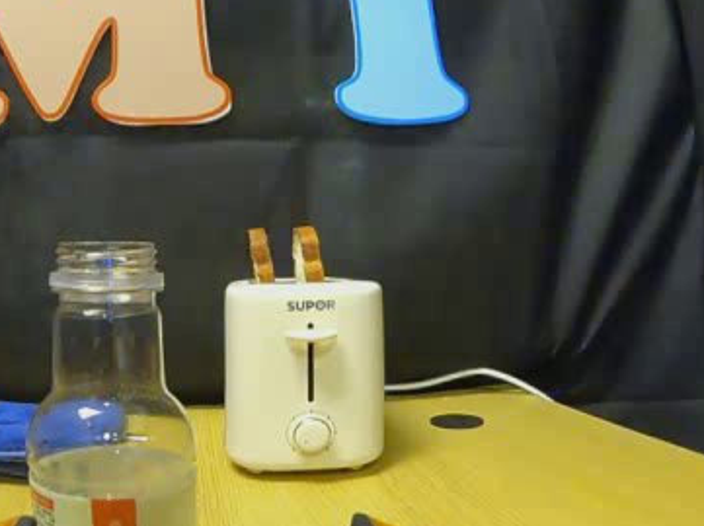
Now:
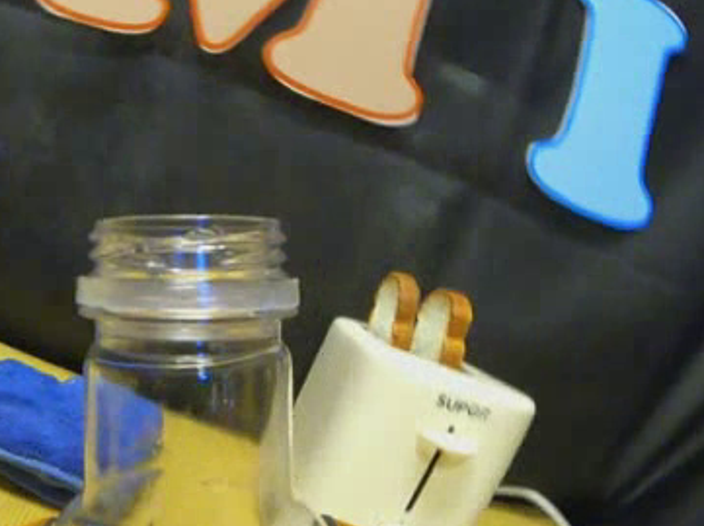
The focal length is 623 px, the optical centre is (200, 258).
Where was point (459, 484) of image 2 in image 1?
[340, 365]
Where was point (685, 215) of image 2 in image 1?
[502, 88]
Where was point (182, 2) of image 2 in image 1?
[16, 91]
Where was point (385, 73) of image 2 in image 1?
[192, 81]
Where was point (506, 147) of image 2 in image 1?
[315, 97]
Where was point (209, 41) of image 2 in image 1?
[48, 113]
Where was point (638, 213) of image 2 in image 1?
[456, 103]
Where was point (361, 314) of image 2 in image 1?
[260, 276]
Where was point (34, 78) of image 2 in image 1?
out of view
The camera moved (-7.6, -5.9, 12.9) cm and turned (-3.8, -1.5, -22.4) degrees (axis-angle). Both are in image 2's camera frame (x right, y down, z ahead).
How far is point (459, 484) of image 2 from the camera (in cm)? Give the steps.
Match in image 1: (340, 365)
Lens distortion: too large to triangulate
Estimated depth ~ 36.1 cm
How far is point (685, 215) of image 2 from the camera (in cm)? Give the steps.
Match in image 1: (502, 88)
Lens distortion: too large to triangulate
Estimated depth ~ 56.7 cm
